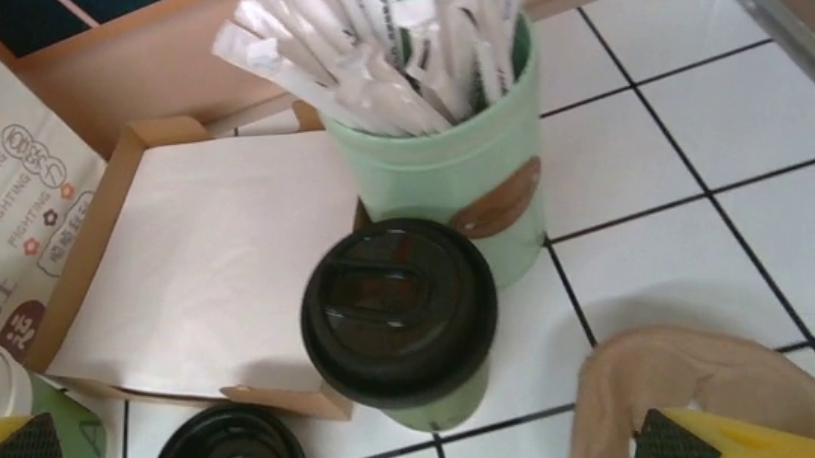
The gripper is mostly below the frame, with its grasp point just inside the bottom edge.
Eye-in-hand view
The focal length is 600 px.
fingers to the straw cup at pixel <454, 167> forward along the gripper's axis:
18.2 centimeters.
sideways offset of the straw cup at pixel <454, 167> from fingertips:
Right 5.2 centimeters.
